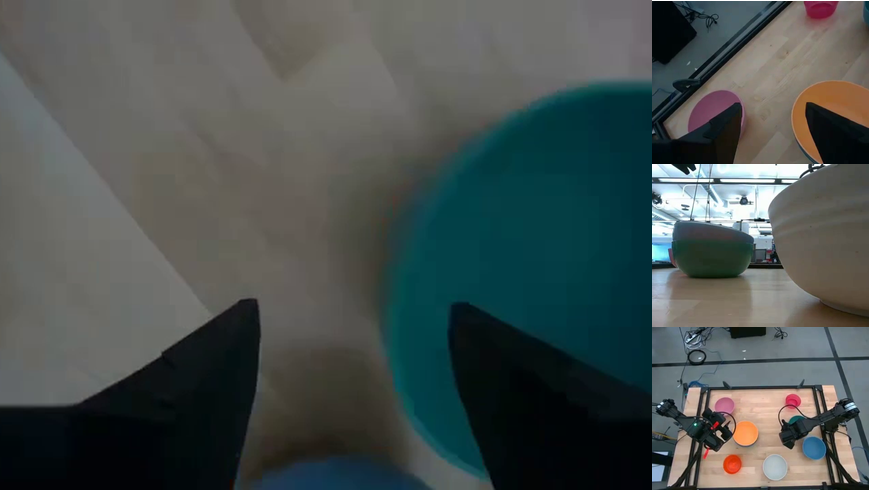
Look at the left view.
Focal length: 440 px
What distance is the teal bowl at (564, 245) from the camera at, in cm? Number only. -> 22
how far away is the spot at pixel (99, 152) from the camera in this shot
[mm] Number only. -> 182
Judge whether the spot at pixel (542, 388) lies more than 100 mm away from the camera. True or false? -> False.
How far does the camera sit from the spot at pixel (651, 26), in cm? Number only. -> 22
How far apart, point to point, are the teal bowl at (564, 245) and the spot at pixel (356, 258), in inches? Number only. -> 4
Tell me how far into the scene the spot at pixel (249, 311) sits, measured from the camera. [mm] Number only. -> 100
